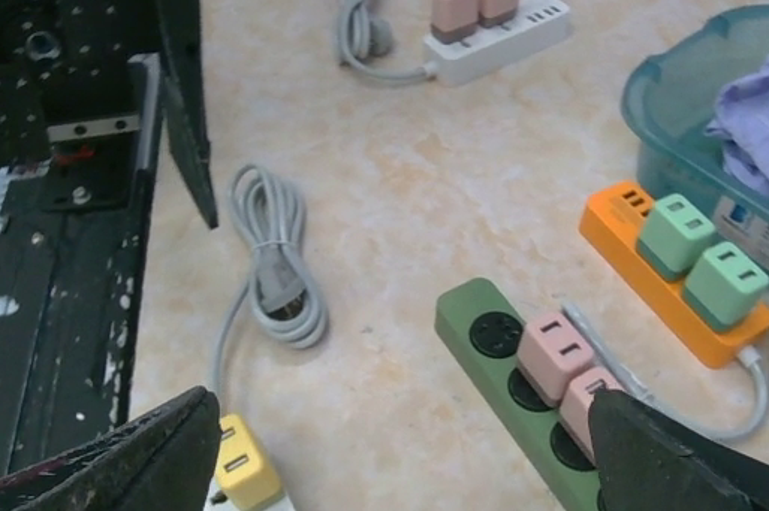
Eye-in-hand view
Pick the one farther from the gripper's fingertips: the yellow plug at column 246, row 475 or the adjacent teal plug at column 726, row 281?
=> adjacent teal plug
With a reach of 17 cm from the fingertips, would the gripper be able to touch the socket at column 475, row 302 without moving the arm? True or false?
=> False
